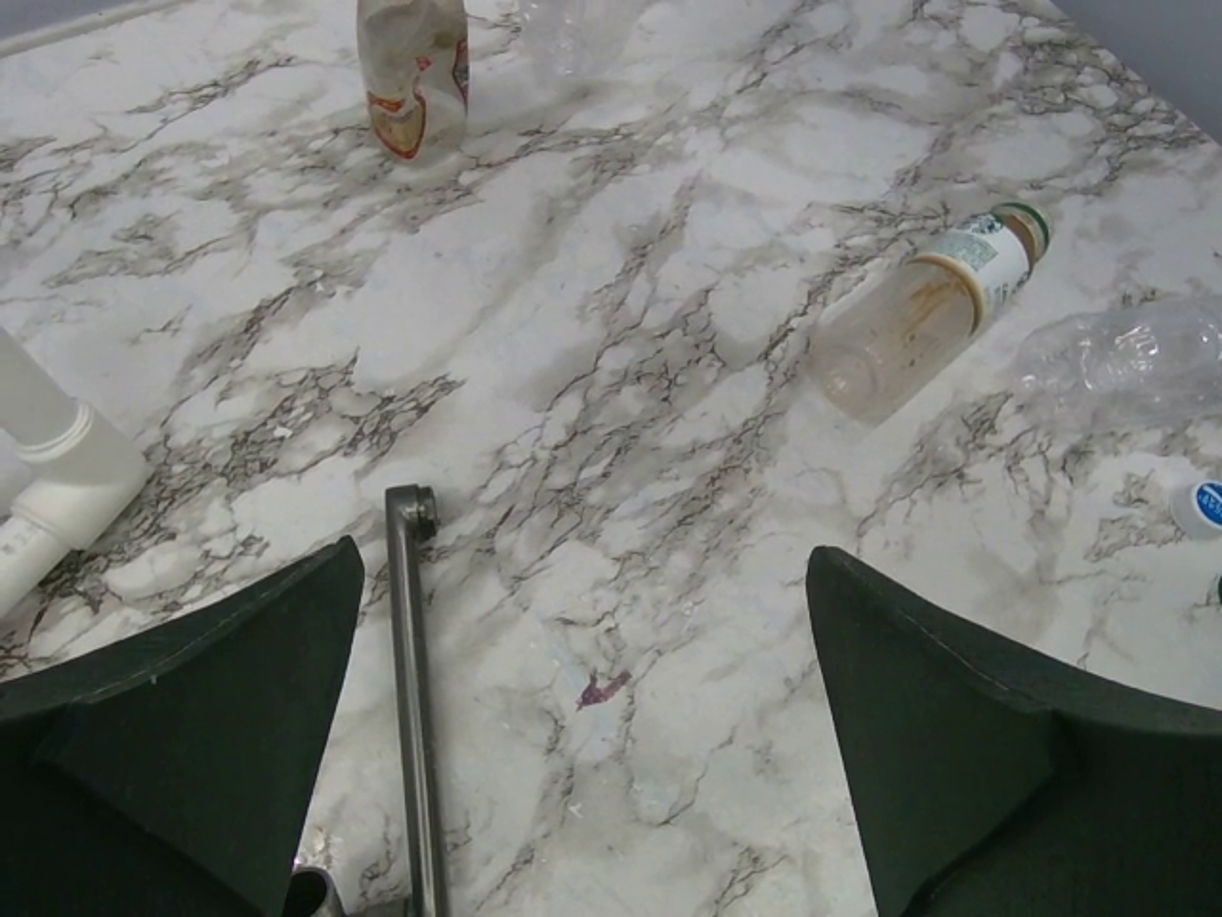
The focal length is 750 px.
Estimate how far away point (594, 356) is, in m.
0.405
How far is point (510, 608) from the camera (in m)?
0.349
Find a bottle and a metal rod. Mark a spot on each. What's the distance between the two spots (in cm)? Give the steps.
Bottle: at (881, 344), depth ≈ 36.8 cm
Metal rod: at (409, 505), depth ≈ 33.5 cm
Offset in the image plane ≈ 23.6 cm
Depth offset = 36.8 − 33.5 = 3.3 cm
Distance = √(offset in the image plane² + depth offset²) = √(23.6² + 3.3²) = 23.8 cm
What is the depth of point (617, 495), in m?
0.376
